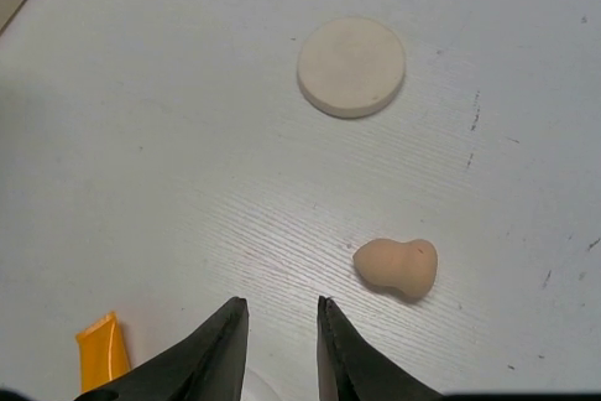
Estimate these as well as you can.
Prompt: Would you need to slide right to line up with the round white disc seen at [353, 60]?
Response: yes

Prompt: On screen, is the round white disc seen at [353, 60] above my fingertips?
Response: yes

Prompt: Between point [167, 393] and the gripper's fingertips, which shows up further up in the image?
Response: the gripper's fingertips

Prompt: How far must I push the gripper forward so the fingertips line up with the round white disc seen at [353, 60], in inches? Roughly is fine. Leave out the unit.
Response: 11

